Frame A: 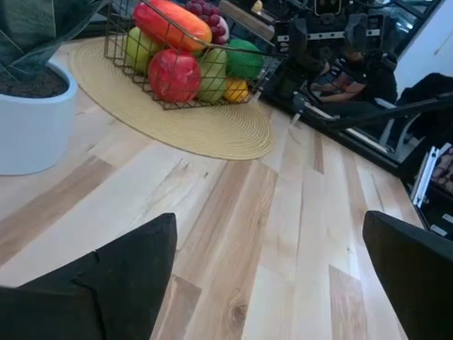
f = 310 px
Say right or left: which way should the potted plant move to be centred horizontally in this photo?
Right

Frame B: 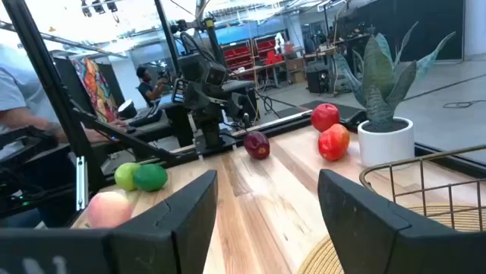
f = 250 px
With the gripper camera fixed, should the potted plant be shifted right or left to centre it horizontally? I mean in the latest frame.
Left

